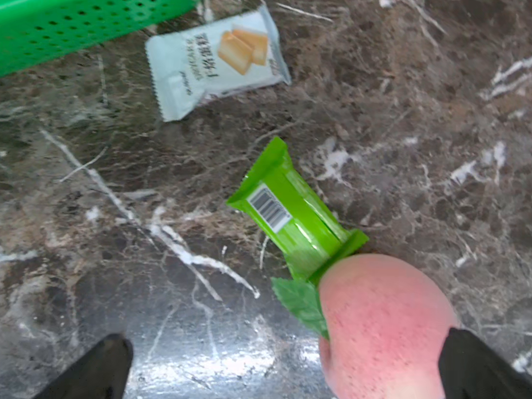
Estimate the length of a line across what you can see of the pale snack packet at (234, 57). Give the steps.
Actual size ≈ 8.5 cm
Endpoints: (153, 82), (279, 44)
Size in the image = √((279 − 153)² + (82 − 44)²) = 132 px
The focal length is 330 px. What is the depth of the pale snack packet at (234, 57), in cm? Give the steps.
Depth = focal length × actual size ÷ size in the image = 330 × 8.5 ÷ 132 = 21.2 cm
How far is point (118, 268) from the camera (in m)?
0.210
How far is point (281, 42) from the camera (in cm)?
22.5
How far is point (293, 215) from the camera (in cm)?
20.1
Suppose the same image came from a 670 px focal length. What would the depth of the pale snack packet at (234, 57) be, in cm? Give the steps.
Depth = focal length × actual size ÷ size in the image = 670 × 8.5 ÷ 132 = 43.1 cm
